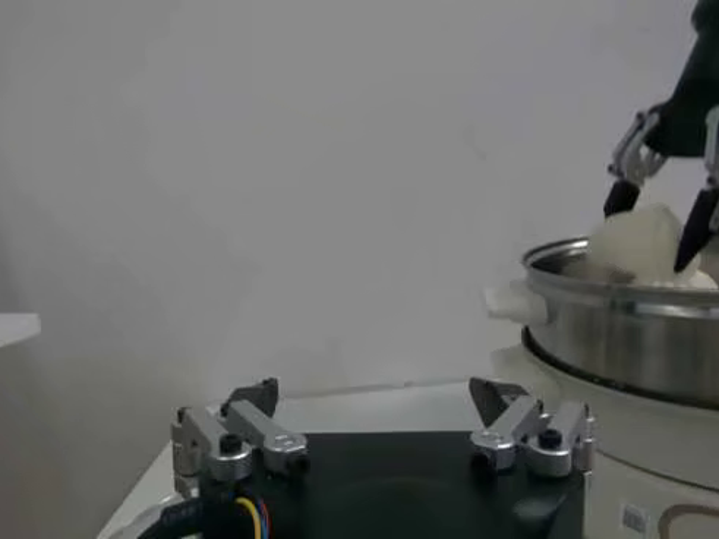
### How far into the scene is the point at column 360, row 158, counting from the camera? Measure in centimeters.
65.6 cm

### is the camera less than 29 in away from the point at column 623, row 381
yes

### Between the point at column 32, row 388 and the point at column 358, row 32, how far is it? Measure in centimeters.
71.0 cm

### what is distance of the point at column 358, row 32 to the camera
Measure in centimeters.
62.7 cm

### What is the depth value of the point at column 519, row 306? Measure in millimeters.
375 mm

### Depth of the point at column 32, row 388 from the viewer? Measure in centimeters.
72.5 cm

